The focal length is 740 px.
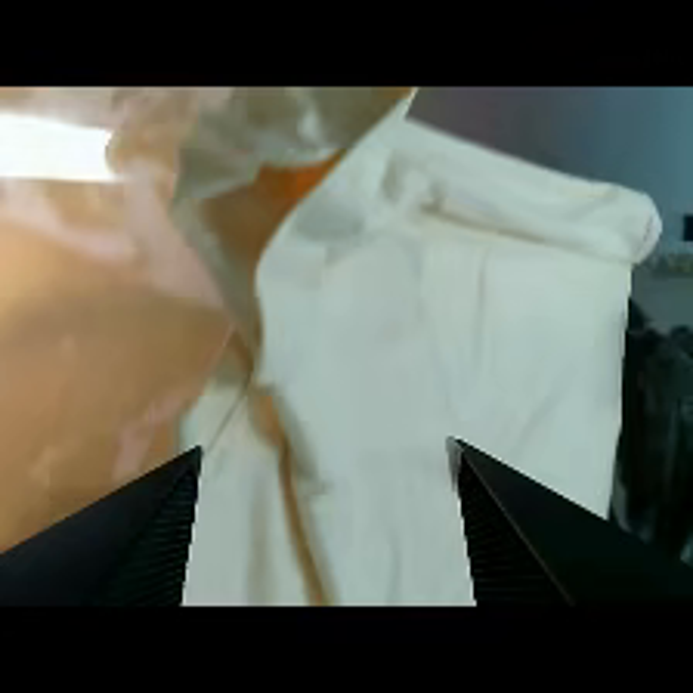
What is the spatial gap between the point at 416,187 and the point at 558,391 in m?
0.265

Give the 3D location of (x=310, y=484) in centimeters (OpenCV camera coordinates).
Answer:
(-0.7, 7.3, 43.2)

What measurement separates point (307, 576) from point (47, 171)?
0.269m

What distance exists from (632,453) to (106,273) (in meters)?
0.777

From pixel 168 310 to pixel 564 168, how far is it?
18.19 inches

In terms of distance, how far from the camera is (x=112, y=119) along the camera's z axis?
313mm

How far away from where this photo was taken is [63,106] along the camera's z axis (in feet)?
0.973

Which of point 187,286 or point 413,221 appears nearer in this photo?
point 187,286

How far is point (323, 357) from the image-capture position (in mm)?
433

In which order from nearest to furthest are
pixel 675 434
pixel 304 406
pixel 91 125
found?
pixel 91 125, pixel 304 406, pixel 675 434

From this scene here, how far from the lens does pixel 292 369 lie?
1.343 ft

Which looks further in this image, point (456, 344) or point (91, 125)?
point (456, 344)

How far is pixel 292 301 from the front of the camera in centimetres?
40.6

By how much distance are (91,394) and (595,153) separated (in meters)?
0.583

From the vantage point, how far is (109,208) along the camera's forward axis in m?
0.316

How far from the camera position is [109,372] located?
32.5 centimetres

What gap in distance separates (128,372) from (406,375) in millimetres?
217

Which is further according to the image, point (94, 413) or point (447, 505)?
point (447, 505)

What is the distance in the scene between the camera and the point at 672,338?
979 mm

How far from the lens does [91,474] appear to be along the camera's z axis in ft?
1.062

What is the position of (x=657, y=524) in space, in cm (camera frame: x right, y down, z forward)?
(45.7, 22.8, 101.4)

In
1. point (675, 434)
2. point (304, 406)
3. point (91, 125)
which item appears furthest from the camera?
point (675, 434)

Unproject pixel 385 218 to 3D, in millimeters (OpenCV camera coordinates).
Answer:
(39, -88, 464)
